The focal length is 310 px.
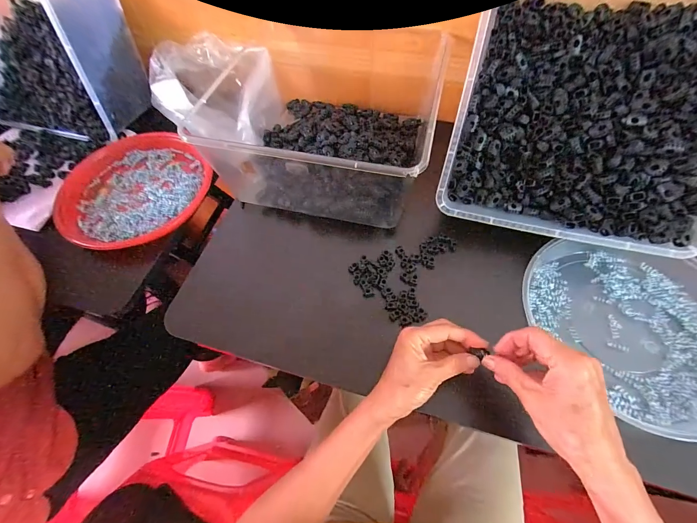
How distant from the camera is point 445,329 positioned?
316mm

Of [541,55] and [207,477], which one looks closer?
[541,55]

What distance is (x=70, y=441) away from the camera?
1.680 feet

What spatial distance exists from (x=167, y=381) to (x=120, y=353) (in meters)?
0.140

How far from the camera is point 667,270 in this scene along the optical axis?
394 millimetres

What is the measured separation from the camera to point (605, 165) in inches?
14.51

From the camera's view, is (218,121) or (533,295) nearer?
(533,295)

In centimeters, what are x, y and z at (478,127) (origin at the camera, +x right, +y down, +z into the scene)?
(16.8, -17.3, 39.9)

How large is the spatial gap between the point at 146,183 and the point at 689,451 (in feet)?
3.104

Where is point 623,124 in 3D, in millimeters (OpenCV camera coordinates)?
(321, -160, 362)

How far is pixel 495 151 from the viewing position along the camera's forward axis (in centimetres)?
39.5

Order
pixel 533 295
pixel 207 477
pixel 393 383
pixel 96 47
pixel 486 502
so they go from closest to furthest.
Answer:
1. pixel 393 383
2. pixel 533 295
3. pixel 486 502
4. pixel 96 47
5. pixel 207 477

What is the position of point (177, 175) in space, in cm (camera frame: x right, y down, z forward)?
(-29.7, -14.9, 53.7)

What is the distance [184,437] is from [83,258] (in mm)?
724

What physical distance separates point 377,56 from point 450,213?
1.071 ft

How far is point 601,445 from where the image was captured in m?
0.228

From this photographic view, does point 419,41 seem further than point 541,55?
Yes

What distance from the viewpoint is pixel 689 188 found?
1.086ft

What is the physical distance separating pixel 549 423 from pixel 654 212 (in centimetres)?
28.1

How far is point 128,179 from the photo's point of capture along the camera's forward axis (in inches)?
21.25

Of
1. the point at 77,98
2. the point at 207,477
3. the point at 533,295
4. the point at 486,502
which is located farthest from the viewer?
the point at 207,477

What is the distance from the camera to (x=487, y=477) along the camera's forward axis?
1.583 feet

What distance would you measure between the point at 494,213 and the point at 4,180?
2.488 ft
